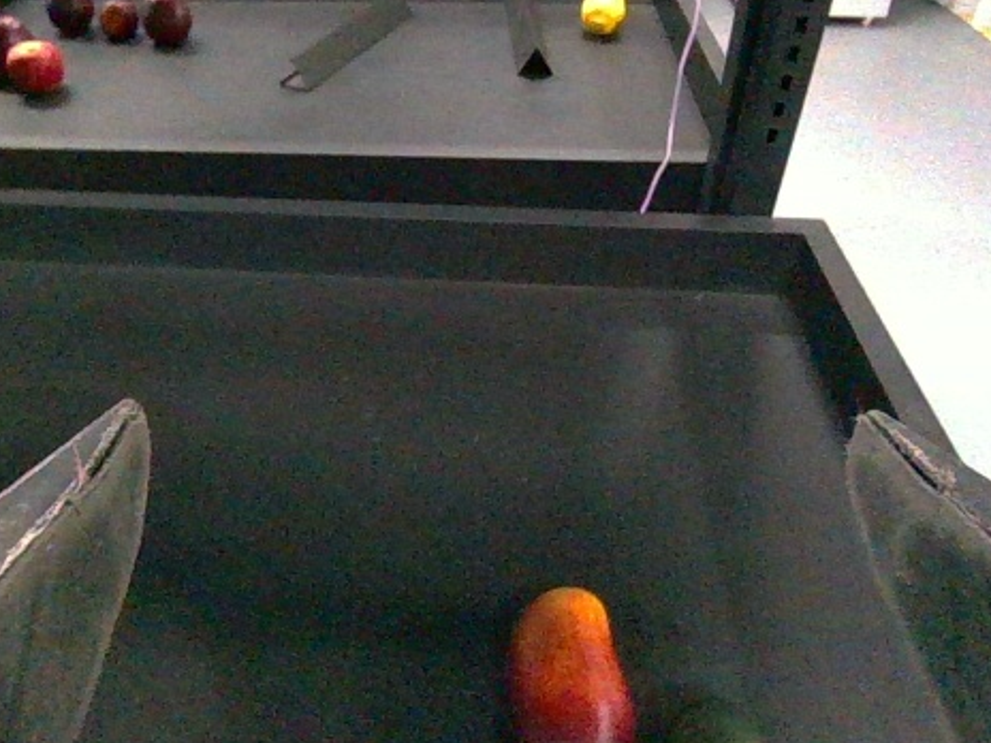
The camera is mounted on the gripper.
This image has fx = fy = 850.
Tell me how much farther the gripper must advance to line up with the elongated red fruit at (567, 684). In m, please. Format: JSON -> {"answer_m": 0.19}
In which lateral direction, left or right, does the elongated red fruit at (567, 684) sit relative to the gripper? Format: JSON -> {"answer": "right"}
